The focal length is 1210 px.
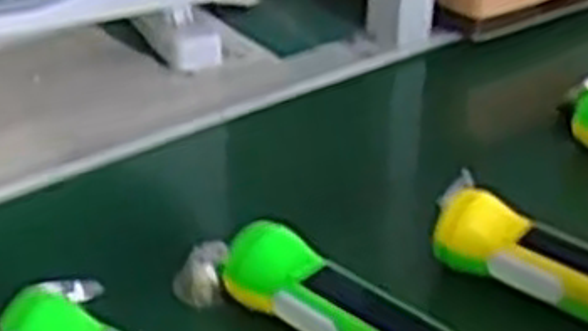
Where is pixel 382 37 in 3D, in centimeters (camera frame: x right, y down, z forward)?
(7.6, -11.0, 105.3)

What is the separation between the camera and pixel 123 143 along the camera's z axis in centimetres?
90.1

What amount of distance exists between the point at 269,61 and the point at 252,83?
0.099 ft

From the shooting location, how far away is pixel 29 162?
34.14 inches

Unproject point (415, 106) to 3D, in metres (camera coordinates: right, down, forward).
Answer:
(0.110, -0.053, 1.096)

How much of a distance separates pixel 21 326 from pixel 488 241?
11.34 inches

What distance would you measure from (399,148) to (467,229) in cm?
36.9

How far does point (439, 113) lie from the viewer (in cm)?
110.0

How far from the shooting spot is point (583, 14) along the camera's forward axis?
1.139 m

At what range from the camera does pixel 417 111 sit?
3.600 feet

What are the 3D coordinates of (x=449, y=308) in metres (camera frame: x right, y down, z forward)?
(0.102, 0.094, 0.791)

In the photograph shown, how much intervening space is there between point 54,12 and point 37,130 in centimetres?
11.4

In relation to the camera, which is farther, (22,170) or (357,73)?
(357,73)

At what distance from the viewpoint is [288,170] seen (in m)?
1.121

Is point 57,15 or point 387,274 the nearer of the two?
point 57,15

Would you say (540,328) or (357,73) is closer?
(540,328)

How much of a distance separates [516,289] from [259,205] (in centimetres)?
41.7

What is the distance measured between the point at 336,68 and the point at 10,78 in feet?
0.899

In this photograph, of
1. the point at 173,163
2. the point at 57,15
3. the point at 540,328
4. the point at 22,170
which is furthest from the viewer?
the point at 173,163

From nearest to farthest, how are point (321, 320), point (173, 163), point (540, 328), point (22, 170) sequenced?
point (321, 320) → point (540, 328) → point (22, 170) → point (173, 163)

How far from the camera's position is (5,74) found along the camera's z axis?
38.87 inches

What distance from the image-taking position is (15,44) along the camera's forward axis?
1.008 metres

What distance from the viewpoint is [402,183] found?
112.6 centimetres
